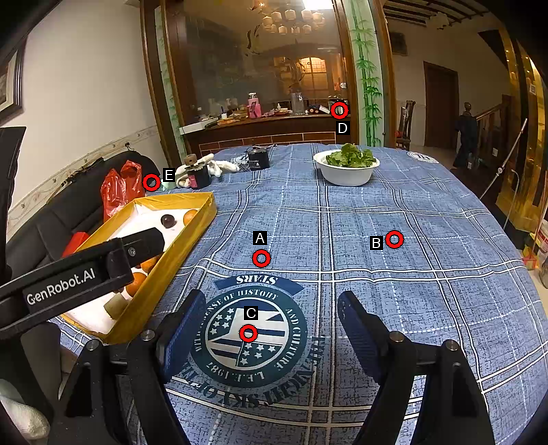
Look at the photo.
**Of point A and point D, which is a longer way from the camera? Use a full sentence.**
Of point A and point D, the camera is farther from point D.

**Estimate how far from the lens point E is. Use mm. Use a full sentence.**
From the lens, point E is about 1200 mm away.

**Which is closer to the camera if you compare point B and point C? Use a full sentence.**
Between point B and point C, the one closer to the camera is point C.

